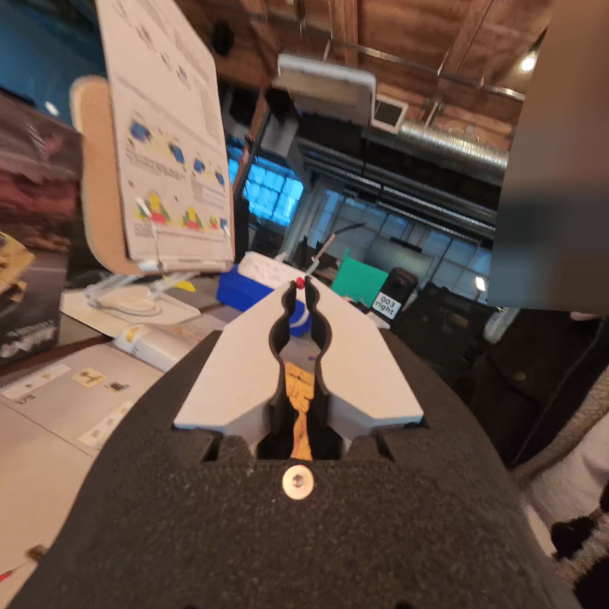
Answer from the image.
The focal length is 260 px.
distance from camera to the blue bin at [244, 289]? 27.7 in
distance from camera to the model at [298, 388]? 13.6 in
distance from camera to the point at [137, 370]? 12.8 in
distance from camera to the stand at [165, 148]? 15.8 in
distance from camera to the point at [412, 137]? 127.6 in
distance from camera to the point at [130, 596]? 1.5 in
